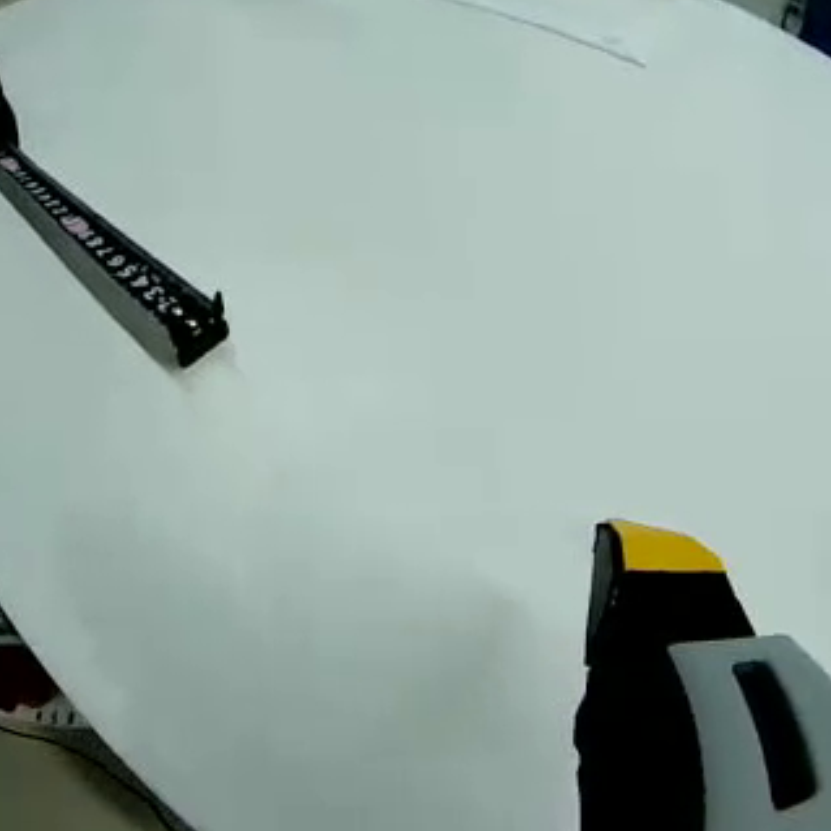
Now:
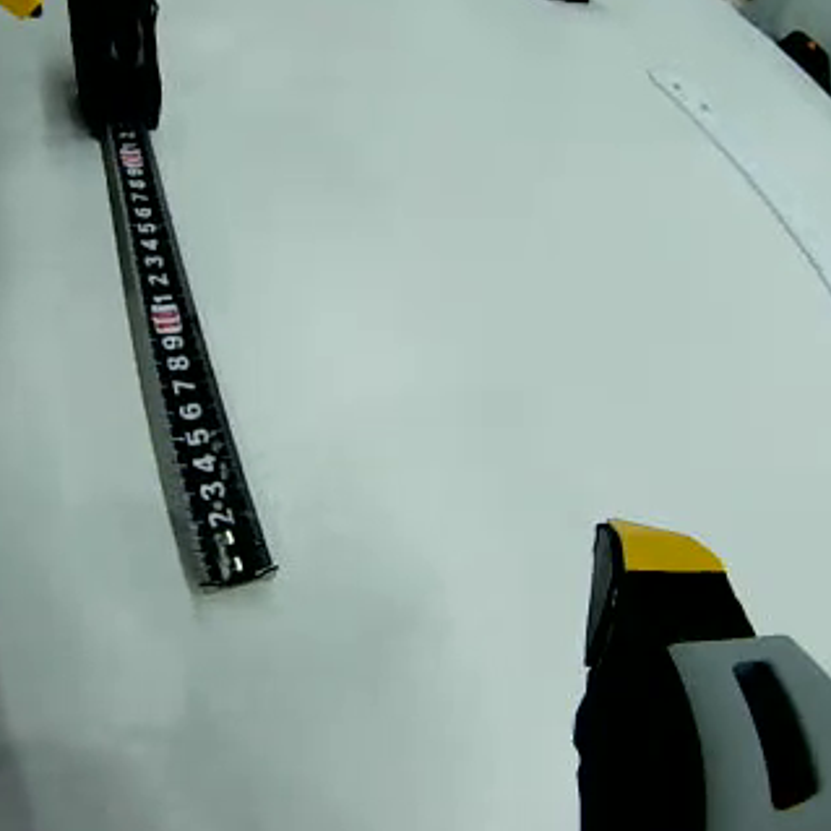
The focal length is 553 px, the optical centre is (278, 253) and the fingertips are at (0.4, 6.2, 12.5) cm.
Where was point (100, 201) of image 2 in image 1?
[2, 207]
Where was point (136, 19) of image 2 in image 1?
out of view
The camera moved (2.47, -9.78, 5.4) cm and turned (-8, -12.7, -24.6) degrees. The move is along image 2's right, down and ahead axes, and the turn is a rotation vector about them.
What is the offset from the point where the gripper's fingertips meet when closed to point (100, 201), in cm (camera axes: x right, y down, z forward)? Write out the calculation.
Match in image 1: (2, 207)
Lens distortion: too large to triangulate
Depth by eye ~ 25.9 cm
Right of the camera ~ -8.7 cm
Down from the camera ~ -2.5 cm
From the fingertips = (right, down, depth) - fingertips = (-8.7, -2.5, 25.9) - (0.4, 6.2, 12.5) = (-9.1, -8.7, 13.4) cm
Is that point where the fingertips would close? no
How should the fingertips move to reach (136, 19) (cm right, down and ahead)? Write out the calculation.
Match in image 1: out of view, so can't triangulate
Depth by eye ~ 26.2 cm
Right of the camera ~ -7.3 cm
Down from the camera ~ -12.1 cm
From the fingertips = (right, down, depth) - fingertips = (-7.3, -12.1, 26.2) - (0.4, 6.2, 12.5) = (-7.7, -18.3, 13.7) cm
Is that point where the fingertips would close? no
